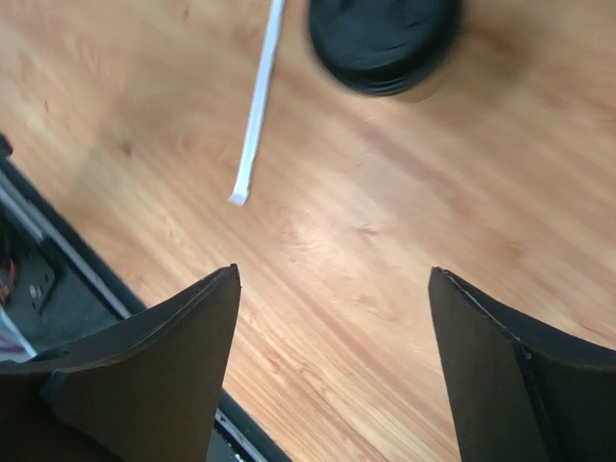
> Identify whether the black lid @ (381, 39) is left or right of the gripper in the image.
right
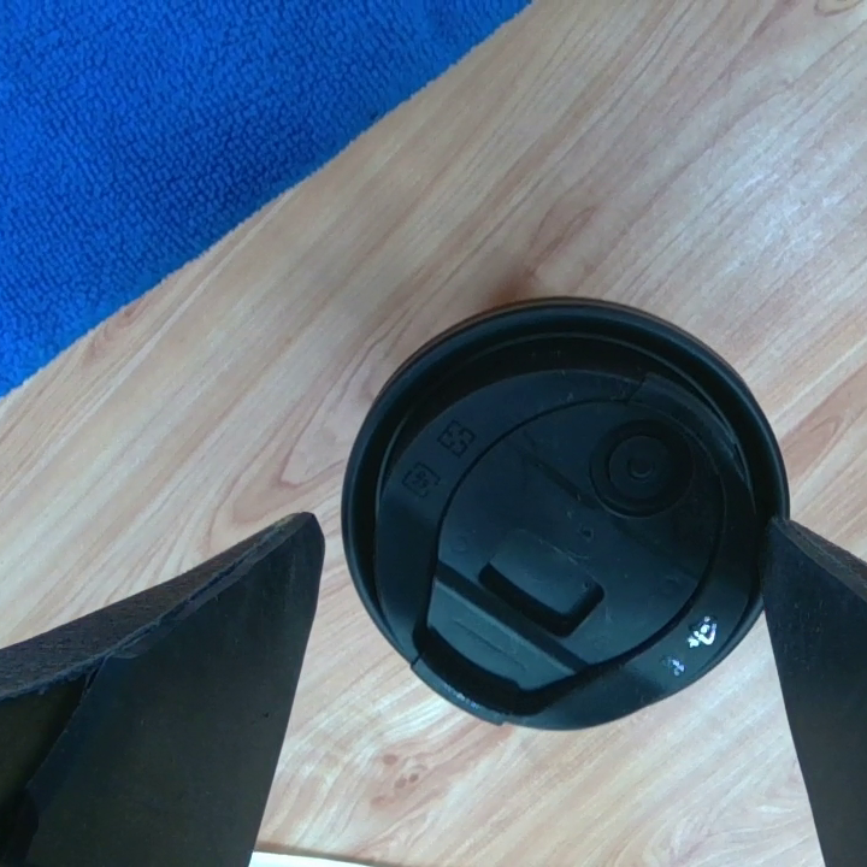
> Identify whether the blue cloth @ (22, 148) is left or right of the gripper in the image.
left
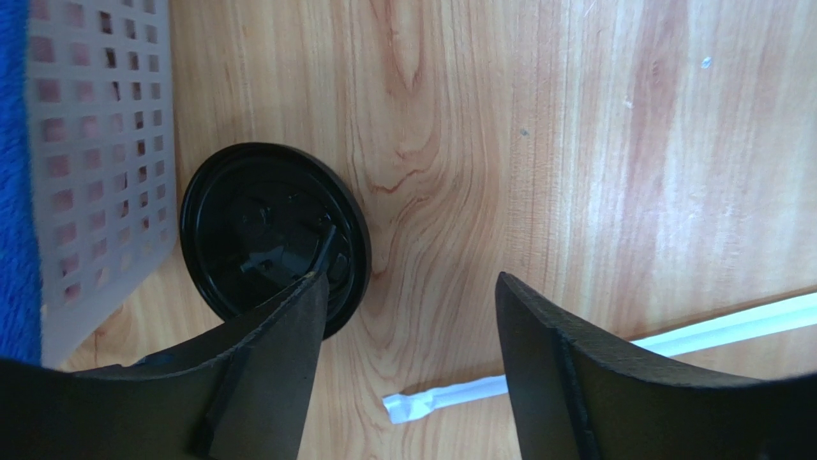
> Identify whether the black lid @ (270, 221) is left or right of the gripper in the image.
left
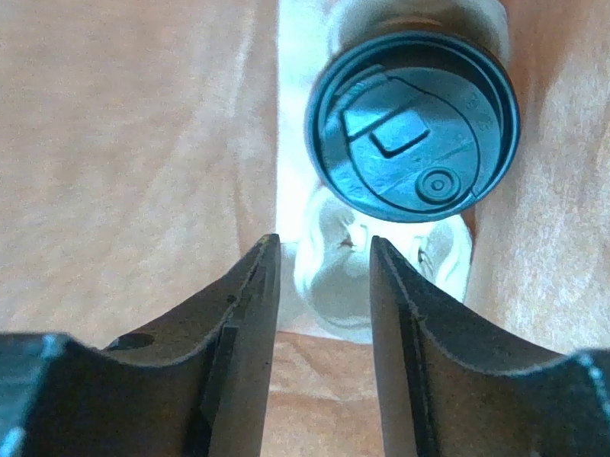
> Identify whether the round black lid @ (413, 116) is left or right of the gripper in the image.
right
